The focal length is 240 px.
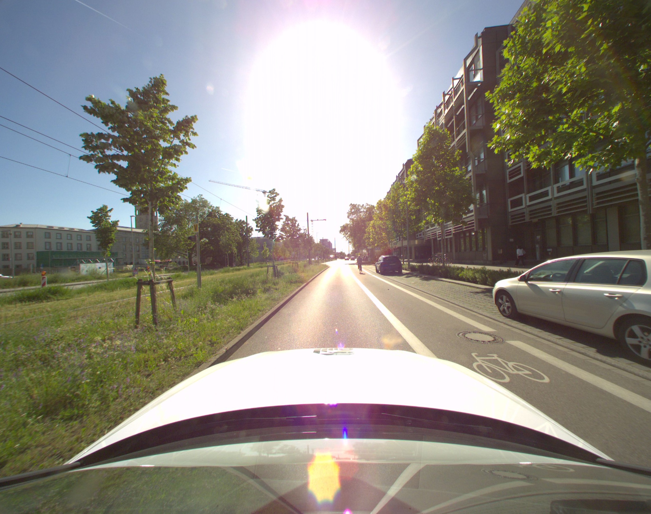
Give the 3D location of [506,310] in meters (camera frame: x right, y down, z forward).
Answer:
(4.17, 1.27, 5.75)

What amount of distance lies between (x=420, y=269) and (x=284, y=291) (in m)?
12.0

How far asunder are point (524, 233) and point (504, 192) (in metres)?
3.89

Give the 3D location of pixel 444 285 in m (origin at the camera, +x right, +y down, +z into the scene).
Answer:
(5.51, 1.45, 11.70)

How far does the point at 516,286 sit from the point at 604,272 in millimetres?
1492

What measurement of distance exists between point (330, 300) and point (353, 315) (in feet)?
9.20

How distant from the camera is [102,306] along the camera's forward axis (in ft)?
29.2

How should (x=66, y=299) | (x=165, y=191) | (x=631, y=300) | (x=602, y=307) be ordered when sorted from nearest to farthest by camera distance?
(x=631, y=300) → (x=602, y=307) → (x=165, y=191) → (x=66, y=299)

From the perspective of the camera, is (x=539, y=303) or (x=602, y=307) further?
(x=539, y=303)

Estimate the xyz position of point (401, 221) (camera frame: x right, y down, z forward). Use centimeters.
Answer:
(714, -339, 2447)

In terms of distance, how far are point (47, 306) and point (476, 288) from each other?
17248 millimetres

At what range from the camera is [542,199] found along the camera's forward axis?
17.5m

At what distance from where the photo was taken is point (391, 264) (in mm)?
20753

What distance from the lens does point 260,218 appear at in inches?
663

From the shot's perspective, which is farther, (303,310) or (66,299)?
(66,299)

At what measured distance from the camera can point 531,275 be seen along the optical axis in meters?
5.11

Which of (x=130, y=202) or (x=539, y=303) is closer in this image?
(x=539, y=303)

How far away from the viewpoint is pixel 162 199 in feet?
17.8

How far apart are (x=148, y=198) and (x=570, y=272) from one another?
356 inches

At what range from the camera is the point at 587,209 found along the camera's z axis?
14095mm

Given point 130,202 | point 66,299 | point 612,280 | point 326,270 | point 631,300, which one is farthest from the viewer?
point 326,270

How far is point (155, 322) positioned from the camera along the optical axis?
17.7ft

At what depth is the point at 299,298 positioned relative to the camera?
9.84 metres
